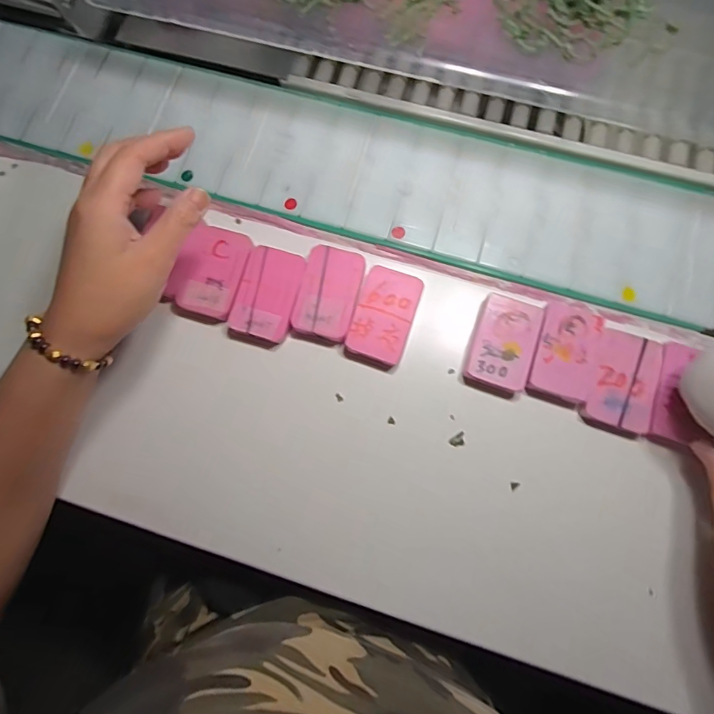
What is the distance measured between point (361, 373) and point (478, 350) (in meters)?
0.092

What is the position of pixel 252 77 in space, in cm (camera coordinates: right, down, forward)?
(-9.8, -26.5, 40.0)

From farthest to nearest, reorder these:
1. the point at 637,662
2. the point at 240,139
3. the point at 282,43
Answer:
the point at 240,139
the point at 637,662
the point at 282,43

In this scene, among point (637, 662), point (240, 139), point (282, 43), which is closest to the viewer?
point (282, 43)

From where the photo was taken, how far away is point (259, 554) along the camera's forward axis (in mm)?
351

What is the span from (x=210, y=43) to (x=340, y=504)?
1.409 ft

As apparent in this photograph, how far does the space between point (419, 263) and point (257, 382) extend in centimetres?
16.4

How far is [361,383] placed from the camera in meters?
0.366

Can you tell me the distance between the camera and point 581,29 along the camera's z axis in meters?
0.284

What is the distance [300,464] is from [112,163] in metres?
0.244

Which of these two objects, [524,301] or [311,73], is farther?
[311,73]

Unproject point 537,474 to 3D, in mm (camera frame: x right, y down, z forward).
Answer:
(134, 84, 354)

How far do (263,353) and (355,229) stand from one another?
128 millimetres

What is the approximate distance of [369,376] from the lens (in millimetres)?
367

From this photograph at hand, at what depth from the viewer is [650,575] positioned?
348 millimetres

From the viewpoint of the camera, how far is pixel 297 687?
24.6 centimetres

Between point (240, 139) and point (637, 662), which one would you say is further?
point (240, 139)

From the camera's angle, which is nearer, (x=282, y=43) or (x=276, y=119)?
(x=282, y=43)

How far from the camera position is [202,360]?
36.7cm

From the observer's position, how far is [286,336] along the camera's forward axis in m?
0.372

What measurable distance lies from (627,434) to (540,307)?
0.115m

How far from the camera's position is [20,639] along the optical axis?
52.1cm

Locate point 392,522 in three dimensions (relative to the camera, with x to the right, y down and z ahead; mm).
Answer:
(26, 119, 358)
